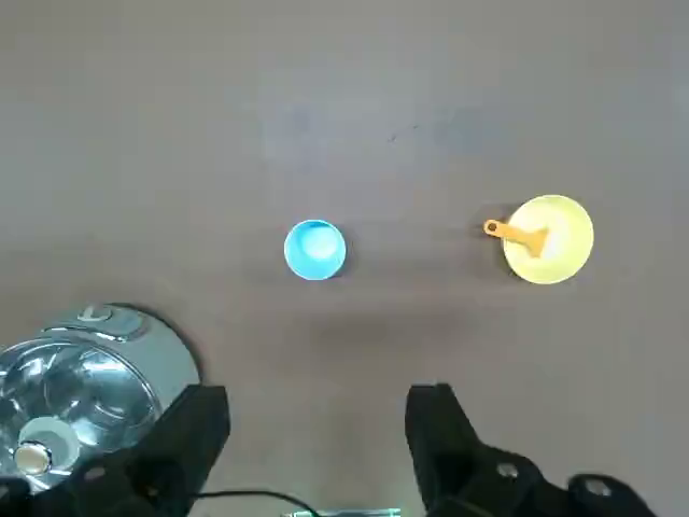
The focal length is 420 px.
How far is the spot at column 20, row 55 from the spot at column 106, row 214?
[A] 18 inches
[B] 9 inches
B

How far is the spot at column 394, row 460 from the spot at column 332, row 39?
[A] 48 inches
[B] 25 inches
B

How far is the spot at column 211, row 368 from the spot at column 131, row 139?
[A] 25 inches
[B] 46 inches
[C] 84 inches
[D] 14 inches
D

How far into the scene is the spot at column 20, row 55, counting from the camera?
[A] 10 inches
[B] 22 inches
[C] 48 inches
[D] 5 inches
B

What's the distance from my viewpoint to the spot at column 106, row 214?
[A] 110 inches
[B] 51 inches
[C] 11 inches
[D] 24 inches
D

